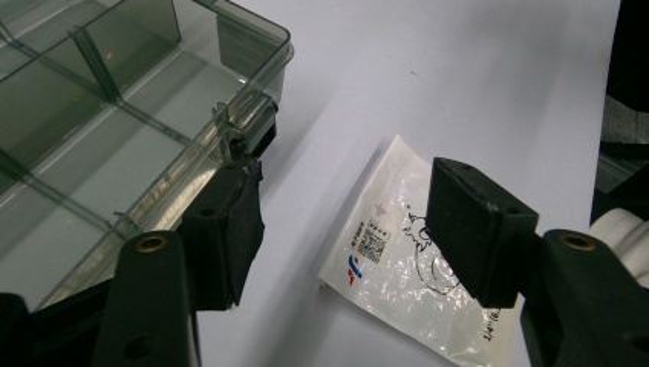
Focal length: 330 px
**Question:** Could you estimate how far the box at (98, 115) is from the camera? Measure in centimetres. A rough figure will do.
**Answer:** Somewhere near 15 centimetres.

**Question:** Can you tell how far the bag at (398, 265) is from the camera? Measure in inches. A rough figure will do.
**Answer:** That's 6 inches.

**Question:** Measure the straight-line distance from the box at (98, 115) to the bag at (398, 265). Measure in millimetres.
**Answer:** 150 millimetres or so.

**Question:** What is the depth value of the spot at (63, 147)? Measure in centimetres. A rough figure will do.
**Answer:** The depth is 14 centimetres.

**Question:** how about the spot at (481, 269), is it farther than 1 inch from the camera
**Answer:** yes

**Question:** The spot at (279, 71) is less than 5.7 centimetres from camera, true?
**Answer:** no

